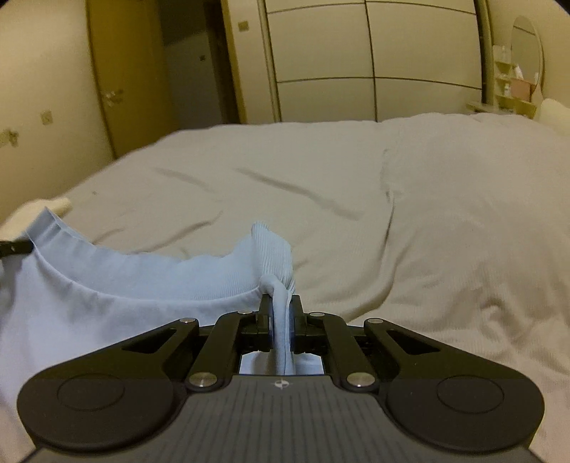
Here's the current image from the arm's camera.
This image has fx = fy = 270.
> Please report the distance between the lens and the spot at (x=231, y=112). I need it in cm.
Along the camera's viewing axis, the spot at (x=231, y=112) is 245.0 cm out.
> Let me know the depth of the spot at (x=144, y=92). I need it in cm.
The camera sees the spot at (x=144, y=92) at a depth of 170.9 cm.
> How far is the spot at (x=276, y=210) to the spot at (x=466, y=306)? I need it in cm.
The 3D distance between the spot at (x=276, y=210) and the spot at (x=466, y=306) comes to 35.5 cm.
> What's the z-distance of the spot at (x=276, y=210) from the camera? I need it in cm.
The spot at (x=276, y=210) sits 48.6 cm from the camera.
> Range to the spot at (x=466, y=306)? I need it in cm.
The camera is separated from the spot at (x=466, y=306) by 21.8 cm.
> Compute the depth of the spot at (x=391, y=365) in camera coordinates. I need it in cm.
Looking through the camera, the spot at (x=391, y=365) is about 6.4 cm away.
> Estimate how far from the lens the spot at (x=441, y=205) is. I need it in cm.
From where the picture was taken, the spot at (x=441, y=205) is about 34.3 cm away.
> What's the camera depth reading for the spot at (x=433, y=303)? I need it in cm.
Along the camera's viewing axis, the spot at (x=433, y=303) is 23.8 cm out.
